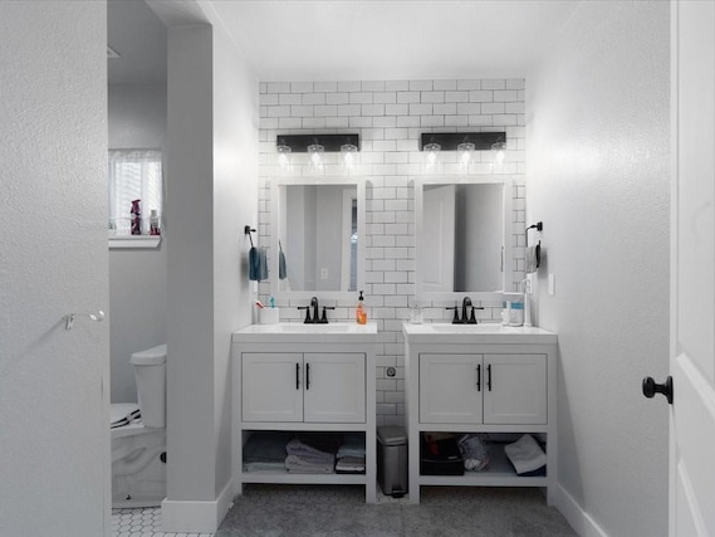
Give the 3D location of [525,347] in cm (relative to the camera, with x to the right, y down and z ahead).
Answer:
(96, 45, 264)

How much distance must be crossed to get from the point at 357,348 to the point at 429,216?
113 centimetres

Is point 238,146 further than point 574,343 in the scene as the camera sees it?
Yes

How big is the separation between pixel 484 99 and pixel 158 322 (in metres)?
2.82

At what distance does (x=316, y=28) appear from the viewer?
2.57 meters

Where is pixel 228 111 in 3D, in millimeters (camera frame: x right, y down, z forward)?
(-742, -901, 2655)

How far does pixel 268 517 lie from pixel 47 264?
189 centimetres

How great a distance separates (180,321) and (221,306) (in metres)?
0.23

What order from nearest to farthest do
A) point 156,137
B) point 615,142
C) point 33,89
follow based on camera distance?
point 33,89
point 615,142
point 156,137

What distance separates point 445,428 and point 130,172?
2.82m

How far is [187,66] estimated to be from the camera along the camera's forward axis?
238cm

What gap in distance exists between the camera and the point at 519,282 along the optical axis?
128 inches

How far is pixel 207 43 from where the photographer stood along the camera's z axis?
2.37 meters

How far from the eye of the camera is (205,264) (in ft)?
7.83

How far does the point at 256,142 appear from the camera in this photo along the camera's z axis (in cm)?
330

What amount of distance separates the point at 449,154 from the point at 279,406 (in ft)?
6.70

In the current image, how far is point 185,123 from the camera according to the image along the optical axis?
2395 mm

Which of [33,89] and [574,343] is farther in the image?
[574,343]

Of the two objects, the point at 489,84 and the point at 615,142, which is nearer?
the point at 615,142

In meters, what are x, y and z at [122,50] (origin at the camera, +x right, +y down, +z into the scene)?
(-1.47, -1.36, 2.89)

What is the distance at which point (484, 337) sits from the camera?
263 centimetres

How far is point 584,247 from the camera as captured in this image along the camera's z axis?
7.34ft

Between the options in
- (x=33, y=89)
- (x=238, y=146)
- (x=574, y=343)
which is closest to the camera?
(x=33, y=89)
